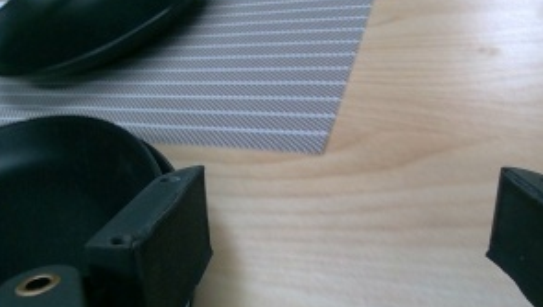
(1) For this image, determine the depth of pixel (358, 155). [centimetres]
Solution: 19.0
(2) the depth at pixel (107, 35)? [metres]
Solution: 0.343
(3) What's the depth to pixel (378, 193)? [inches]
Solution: 6.8
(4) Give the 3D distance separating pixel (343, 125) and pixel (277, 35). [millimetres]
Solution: 104
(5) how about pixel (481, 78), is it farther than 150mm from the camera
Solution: Yes.
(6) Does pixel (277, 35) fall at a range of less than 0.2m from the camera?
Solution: No.
